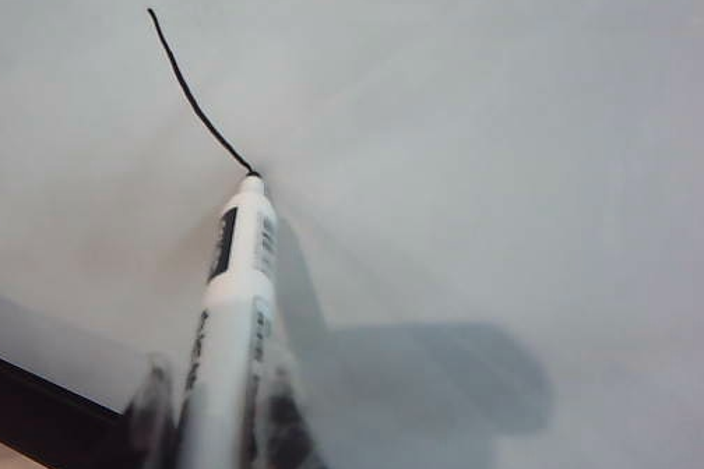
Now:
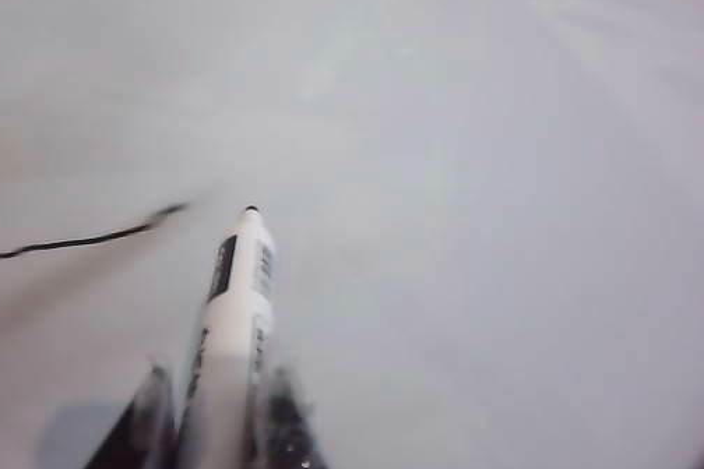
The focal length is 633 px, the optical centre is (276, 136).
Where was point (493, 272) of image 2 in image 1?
out of view
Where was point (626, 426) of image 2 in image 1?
out of view
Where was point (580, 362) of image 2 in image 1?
out of view
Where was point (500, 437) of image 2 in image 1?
out of view
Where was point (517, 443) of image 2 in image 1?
out of view
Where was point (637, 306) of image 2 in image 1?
out of view
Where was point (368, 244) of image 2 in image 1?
out of view
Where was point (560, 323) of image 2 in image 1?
out of view
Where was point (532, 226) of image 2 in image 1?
out of view
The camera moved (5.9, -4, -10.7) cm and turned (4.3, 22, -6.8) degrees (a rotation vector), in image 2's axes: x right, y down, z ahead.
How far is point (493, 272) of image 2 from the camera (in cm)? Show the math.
In image 1: out of view, so can't triangulate
Depth by eye ≈ 22.6 cm
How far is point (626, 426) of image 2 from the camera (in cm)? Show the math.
In image 1: out of view, so can't triangulate
Depth by eye ≈ 24.1 cm
